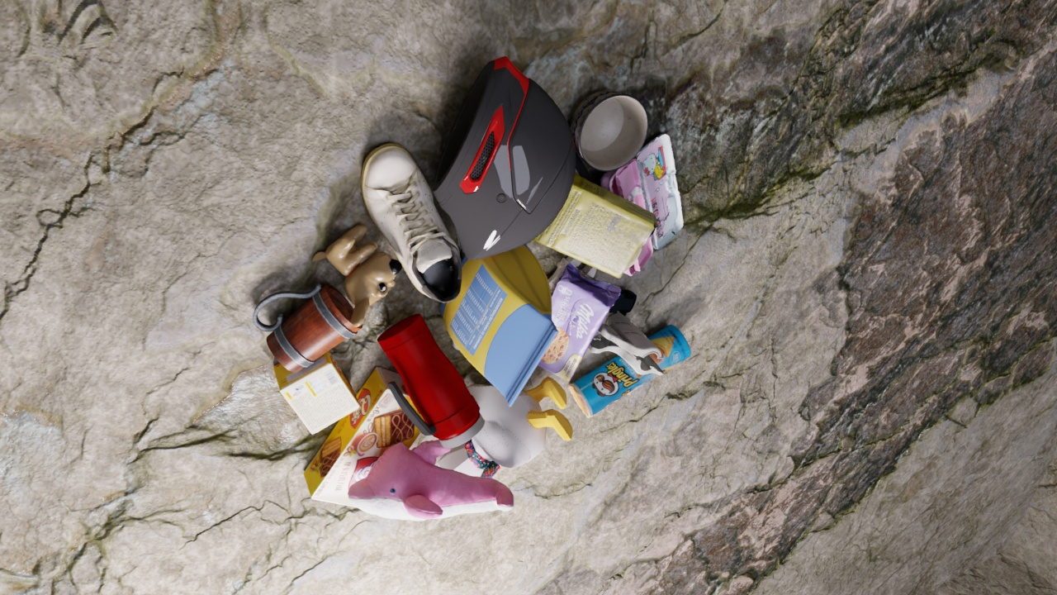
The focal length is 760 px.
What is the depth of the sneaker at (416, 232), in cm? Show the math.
Opposite edges: (372, 149), (452, 299)
True span across the line of sight ≈ 23.1 cm
Span in pixels = √((452 - 372)² + (299 - 149)²) = 170 px
Distance from the camera = focal length · true span / span in pixels = 760 · 23.1 / 170 = 103.3 cm
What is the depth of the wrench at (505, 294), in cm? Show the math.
Opposite edges: (445, 322), (549, 280)
True span across the line of sight ≈ 18.4 cm
Span in pixels = √((549 - 445)² + (322 - 280)²) = 112 px
Distance from the camera = focal length · true span / span in pixels = 760 · 18.4 / 112 = 124.9 cm
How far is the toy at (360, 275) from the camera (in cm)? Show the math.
Opposite edges: (315, 253), (364, 322)
True span across the line of sight ≈ 11.6 cm
Span in pixels = √((364 - 315)² + (322 - 253)²) = 85 px
Distance from the camera = focal length · true span / span in pixels = 760 · 11.6 / 85 = 103.7 cm
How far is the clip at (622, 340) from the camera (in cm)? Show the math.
Opposite edges: (594, 337), (663, 372)
True span across the line of sight ≈ 13.5 cm
Span in pixels = √((663 - 594)² + (372 - 337)²) = 77 px
Distance from the camera = focal length · true span / span in pixels = 760 · 13.5 / 77 = 133.2 cm
